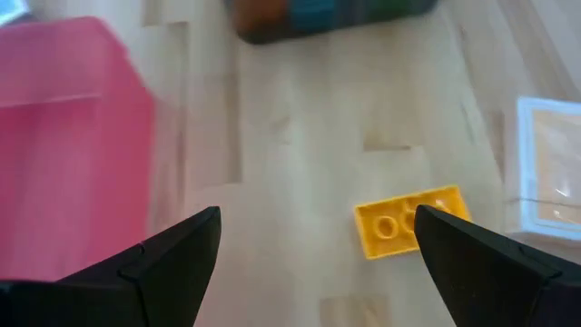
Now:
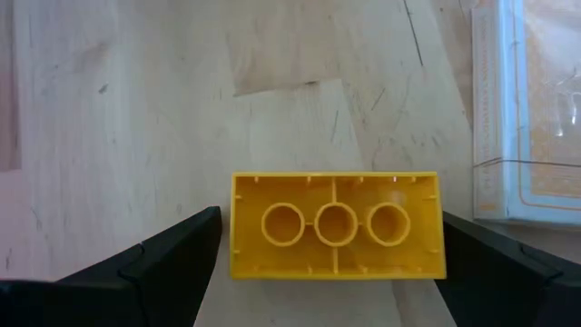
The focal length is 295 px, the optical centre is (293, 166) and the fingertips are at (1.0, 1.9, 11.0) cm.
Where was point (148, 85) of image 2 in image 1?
[313, 142]
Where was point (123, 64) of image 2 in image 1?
[299, 129]
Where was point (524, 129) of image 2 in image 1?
[533, 183]
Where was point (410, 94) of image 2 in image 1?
[465, 159]
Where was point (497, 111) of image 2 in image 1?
[518, 172]
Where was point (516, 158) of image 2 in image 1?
[528, 198]
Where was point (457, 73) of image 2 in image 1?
[494, 148]
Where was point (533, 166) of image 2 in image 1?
[539, 203]
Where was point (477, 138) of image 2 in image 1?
[506, 186]
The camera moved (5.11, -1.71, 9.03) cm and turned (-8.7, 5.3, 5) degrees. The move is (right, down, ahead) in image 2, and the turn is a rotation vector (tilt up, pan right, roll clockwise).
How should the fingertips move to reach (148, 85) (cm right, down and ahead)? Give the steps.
Match in image 1: (313, 142)
Lens distortion: small
Corrected for the turn = (313, 142) rotated by (8.7, -5.3, -5) degrees = (282, 96)
Parallax in x = 282 - 148 = 134 px
Pixels from centre = 282 - 293 = -11 px
Depth = (focal length · move right - pixels from centre · move ahead) / parallax = (295 · 5.11 - (-11) · 9.03) / 134 = (1507.45 - (-99.33)) / 134 = 1606.78 / 134 = 12.0 cm
Right of the camera = (x - centre x) · depth / focal length = (148 - 293) · 12.0 / 295 = -5.9 cm
Down from the camera = (y - centre y) · depth / focal length = (85 - 166) · 12.0 / 295 = -3.3 cm
Offset = (right, down, depth) - fingertips = (-5.9, -3.3, 12.0) - (1.0, 1.9, 11.0) = (-6.9, -5.2, 1.0) cm
Between the fingers? no
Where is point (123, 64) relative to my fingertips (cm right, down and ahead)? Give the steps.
Match in image 1: (299, 129)
Lens distortion: small
Corrected for the turn = (299, 129) rotated by (8.7, -5.3, -5) degrees = (266, 83)
Parallax in x = 266 - 123 = 143 px
Pixels from centre = 266 - 293 = -27 px
Depth = (focal length · move right - pixels from centre · move ahead) / parallax = (295 · 5.11 - (-27) · 9.03) / 143 = (1507.45 - (-243.81)) / 143 = 1751.26 / 143 = 12.2 cm
Right of the camera = (x - centre x) · depth / focal length = (123 - 293) · 12.2 / 295 = -7.0 cm
Down from the camera = (y - centre y) · depth / focal length = (64 - 166) · 12.2 / 295 = -4.2 cm
Offset = (right, down, depth) - fingertips = (-7.0, -4.2, 12.2) - (1.0, 1.9, 11.0) = (-8.0, -6.1, 1.2) cm
Between the fingers? no
